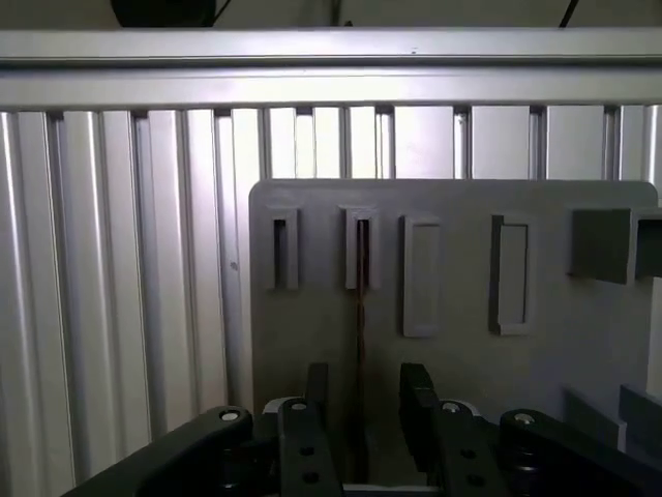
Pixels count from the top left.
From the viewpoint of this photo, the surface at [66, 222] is 199 mm away.
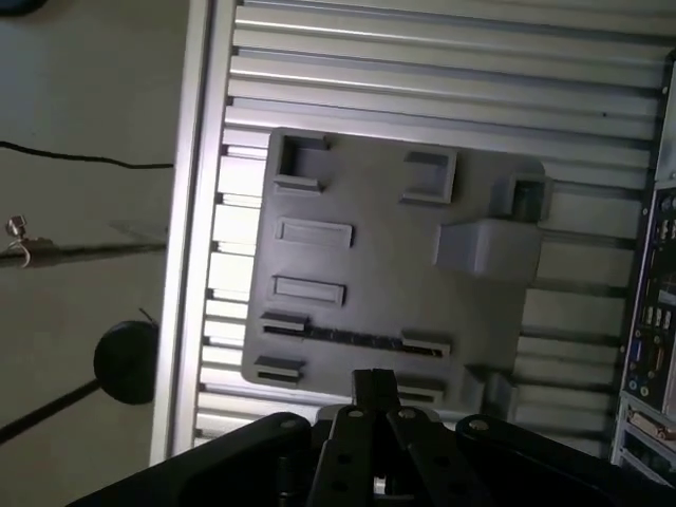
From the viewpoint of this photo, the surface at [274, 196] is 329 mm away.
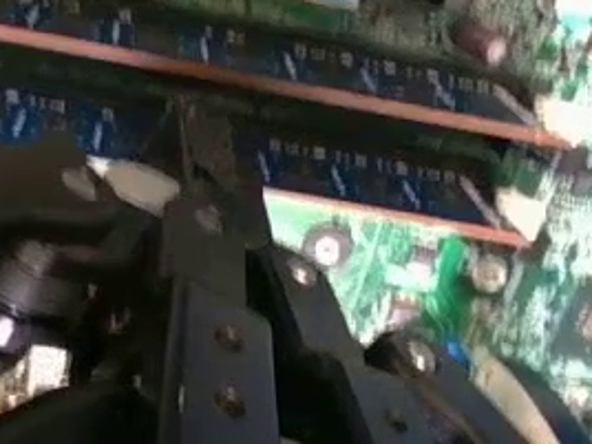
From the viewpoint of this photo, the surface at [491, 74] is 185 mm away.
